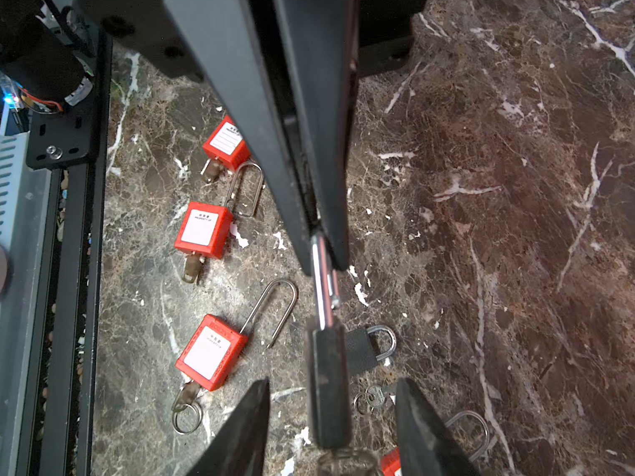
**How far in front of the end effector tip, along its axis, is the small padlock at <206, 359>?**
10.4 cm

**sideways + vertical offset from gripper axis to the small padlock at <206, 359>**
left 10.0 cm / down 10.6 cm

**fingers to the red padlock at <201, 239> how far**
21.3 cm

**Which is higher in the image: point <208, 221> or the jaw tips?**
point <208, 221>

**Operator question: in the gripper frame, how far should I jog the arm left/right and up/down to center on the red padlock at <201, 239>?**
left 11.8 cm / down 3.8 cm

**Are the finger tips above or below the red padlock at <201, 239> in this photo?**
below

